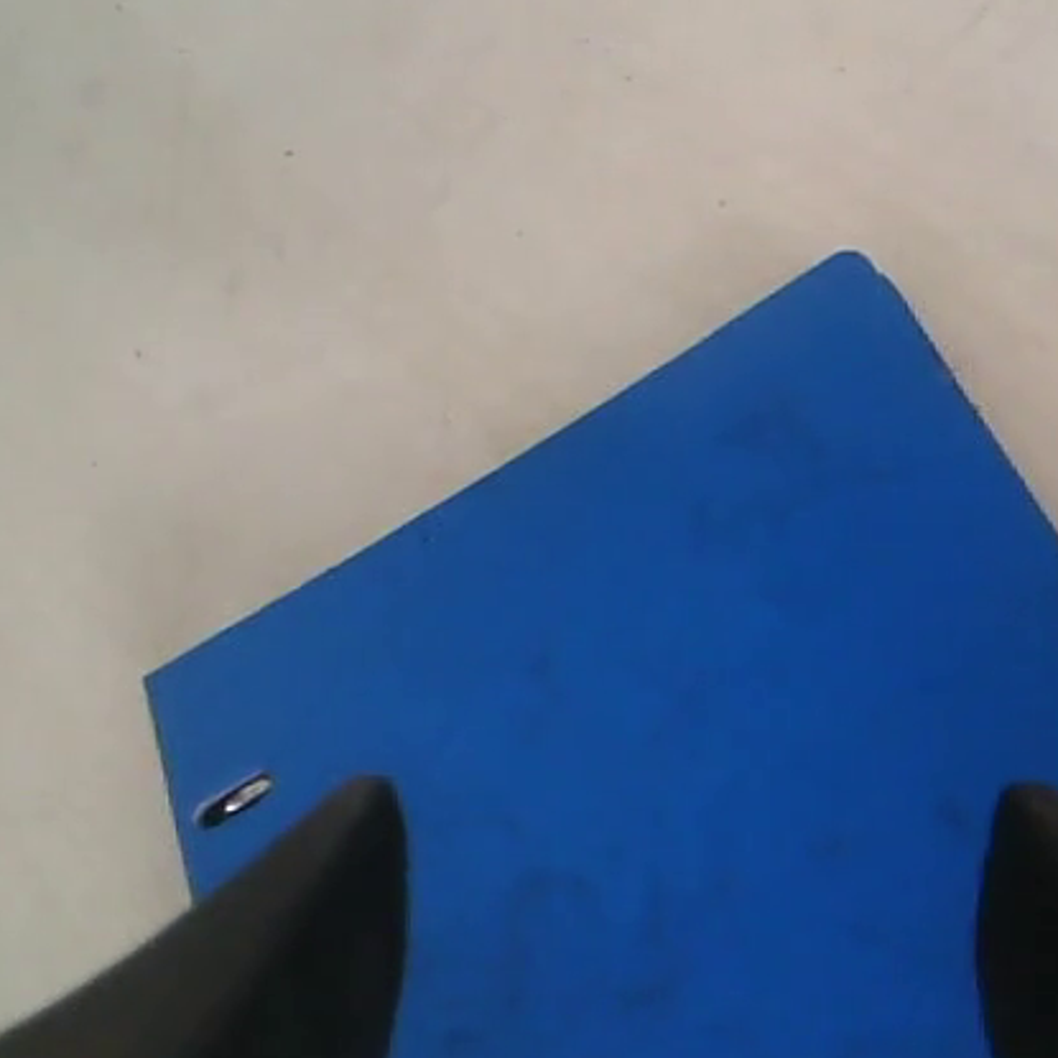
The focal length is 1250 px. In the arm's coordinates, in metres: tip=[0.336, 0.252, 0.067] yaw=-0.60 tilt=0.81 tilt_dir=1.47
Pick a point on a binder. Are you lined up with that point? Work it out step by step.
Binder: pixel (735, 687)
Where the gripper would land if lowered vertically: (885, 902)
Gap right in the picture ≈ -0.021 m
Gap up in the picture ≈ 0.031 m
Picture right, in the arm's axes = (cos(yaw), sin(yaw)) = (cos(-0.60), sin(-0.60)) = (0.825, -0.565)
Picture up, in the arm's axes = (-sin(yaw), cos(yaw)) = (0.565, 0.825)
Move = gap right × picture right + gap up × picture up = -0.021 × (0.825, -0.565) + 0.031 × (0.565, 0.825) = (0.000, 0.037) m
Target = tip + move = (0.336, 0.252) + (0.000, 0.037) = (0.336, 0.289) m
Distance to move = √(0.000² + 0.037²) = 0.037 m
Lined up (within 0.02 m)? 0.037 ≥ 0.02, so no
